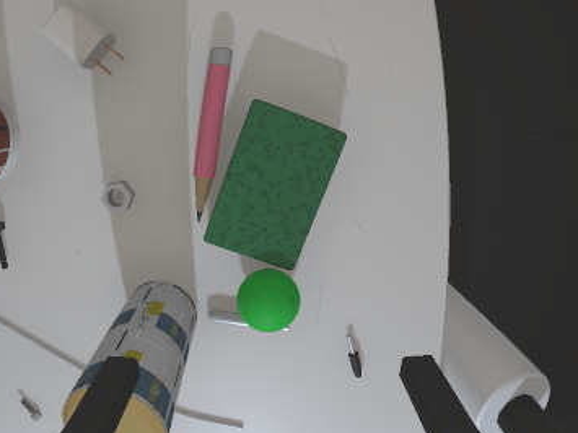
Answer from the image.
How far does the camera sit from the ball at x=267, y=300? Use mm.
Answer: 244
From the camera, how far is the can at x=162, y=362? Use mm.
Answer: 191
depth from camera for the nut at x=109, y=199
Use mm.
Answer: 255
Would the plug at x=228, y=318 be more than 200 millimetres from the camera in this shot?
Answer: Yes.
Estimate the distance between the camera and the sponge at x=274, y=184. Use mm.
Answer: 244
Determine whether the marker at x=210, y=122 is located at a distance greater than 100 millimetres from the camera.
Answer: Yes.
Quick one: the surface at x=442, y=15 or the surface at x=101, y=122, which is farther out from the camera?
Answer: surface at x=442, y=15
